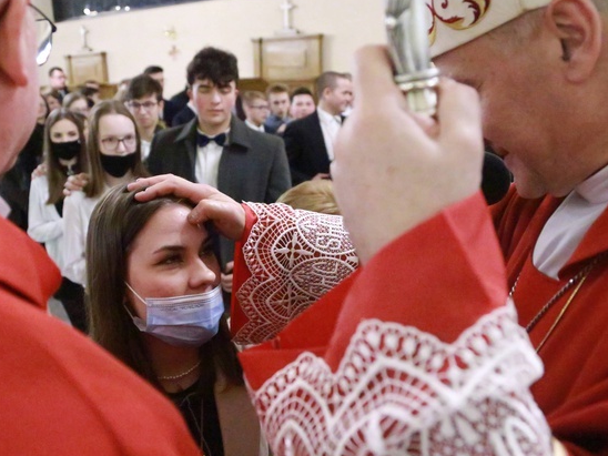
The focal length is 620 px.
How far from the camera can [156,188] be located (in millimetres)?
1830

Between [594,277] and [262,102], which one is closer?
[594,277]

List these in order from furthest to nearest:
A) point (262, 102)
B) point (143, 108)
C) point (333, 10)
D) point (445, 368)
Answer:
point (333, 10)
point (262, 102)
point (143, 108)
point (445, 368)

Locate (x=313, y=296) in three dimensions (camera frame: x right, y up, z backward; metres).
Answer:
(0.03, -0.19, -1.74)

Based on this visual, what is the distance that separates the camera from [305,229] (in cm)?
174

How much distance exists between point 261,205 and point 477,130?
1165 millimetres

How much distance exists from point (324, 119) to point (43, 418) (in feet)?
16.5

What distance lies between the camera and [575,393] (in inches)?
38.9

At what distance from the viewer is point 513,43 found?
1171 millimetres

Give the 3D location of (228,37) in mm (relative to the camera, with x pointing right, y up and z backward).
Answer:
(-1666, 4173, -13517)

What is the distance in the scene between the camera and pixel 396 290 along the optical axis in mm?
704

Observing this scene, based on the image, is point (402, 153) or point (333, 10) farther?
point (333, 10)

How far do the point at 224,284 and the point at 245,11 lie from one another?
466 inches

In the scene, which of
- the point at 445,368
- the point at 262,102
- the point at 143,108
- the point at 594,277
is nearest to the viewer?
the point at 445,368

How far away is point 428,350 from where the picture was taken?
0.68 m

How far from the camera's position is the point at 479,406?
667 millimetres

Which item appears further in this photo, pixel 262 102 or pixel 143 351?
pixel 262 102

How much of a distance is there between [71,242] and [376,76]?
3.05 m

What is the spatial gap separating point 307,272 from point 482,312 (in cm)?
104

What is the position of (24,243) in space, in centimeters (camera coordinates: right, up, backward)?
(-38, -2, -82)

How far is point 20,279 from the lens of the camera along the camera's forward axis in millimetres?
771

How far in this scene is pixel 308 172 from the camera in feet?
17.6

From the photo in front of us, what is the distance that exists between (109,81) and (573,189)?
51.8 feet
